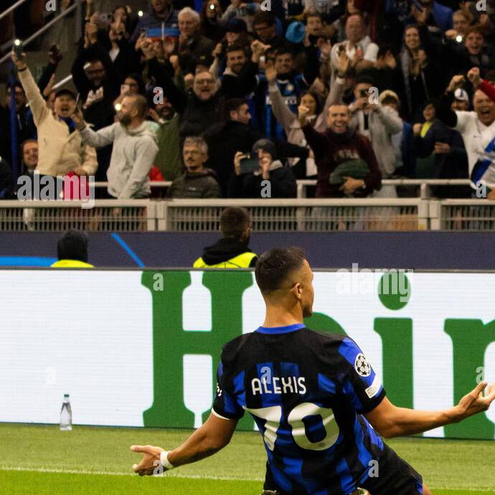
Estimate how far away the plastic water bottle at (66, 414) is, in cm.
1280.5
